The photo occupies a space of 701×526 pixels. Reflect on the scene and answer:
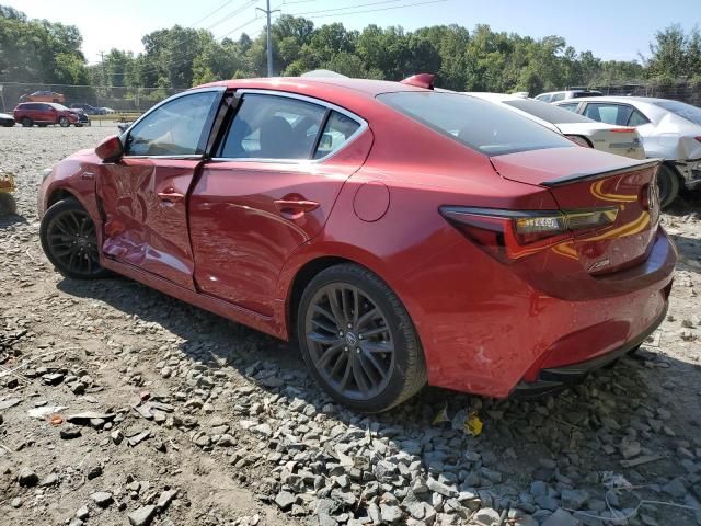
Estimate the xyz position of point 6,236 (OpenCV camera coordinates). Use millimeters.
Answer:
(-3712, -289, 5961)

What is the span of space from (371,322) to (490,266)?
0.68 metres

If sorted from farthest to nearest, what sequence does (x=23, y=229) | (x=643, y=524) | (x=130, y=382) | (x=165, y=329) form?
(x=23, y=229), (x=165, y=329), (x=130, y=382), (x=643, y=524)

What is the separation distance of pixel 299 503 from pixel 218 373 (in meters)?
1.19

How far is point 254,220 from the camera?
2.93 m

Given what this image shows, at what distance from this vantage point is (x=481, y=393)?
7.66 feet

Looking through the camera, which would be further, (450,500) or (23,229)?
(23,229)

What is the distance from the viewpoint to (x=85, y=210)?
4391 millimetres

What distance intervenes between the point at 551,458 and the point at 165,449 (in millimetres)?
1725

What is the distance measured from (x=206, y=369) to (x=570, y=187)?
2.21m

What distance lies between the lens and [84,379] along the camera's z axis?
10.2ft

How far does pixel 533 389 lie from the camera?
222 cm

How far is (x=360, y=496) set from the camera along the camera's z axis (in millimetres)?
2227

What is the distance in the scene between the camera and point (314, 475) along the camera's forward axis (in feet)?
7.68

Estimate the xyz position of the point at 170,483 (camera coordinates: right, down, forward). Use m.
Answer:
(-0.75, 0.92, 2.30)

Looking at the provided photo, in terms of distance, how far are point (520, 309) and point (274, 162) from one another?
5.00 feet

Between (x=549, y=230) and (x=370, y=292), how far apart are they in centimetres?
80

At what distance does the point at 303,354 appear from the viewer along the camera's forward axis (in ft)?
9.59

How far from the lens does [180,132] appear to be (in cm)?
364

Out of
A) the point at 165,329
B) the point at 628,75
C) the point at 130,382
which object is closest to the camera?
the point at 130,382

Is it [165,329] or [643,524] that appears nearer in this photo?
[643,524]

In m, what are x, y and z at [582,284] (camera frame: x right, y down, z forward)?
(0.91, 0.08, 2.17)

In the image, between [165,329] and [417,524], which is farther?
[165,329]
